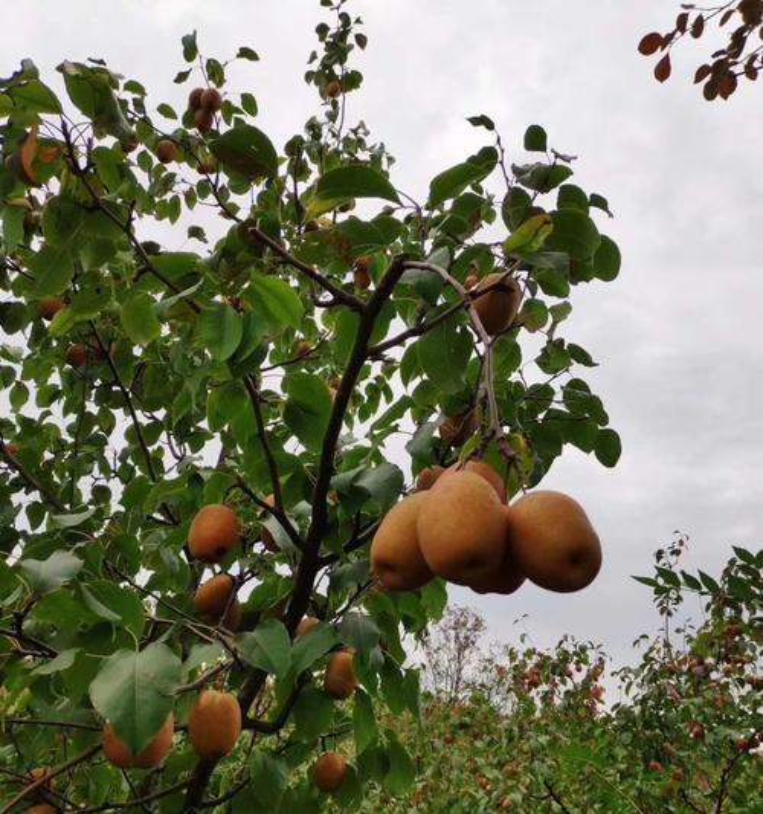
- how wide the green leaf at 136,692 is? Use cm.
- About 6 centimetres, judging by the image.
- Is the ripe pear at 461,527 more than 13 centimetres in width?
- no
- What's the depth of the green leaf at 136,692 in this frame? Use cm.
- I'd estimate 95 centimetres.
